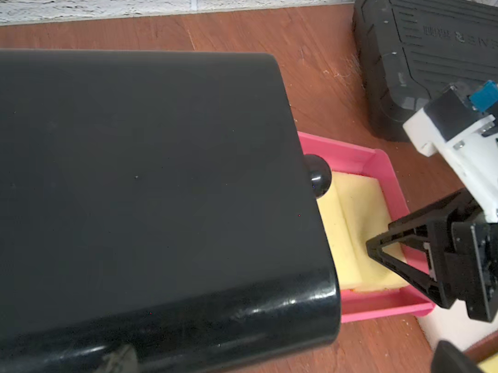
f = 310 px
**Question:** In this wrist-cam shot, should you move up or down to point straight at the blue plug at <485, 93>?
**Answer:** up

**Question:** The blue plug at <485, 93> sideways from the fingers: how far in cm? Leave out the unit. Count right as positive.
**Answer:** +14.5

**Question:** I need the approach-axis distance from the fingertips to the blue plug at <485, 93>. Answer in cm. Leave out the unit.
**Answer:** 16.7

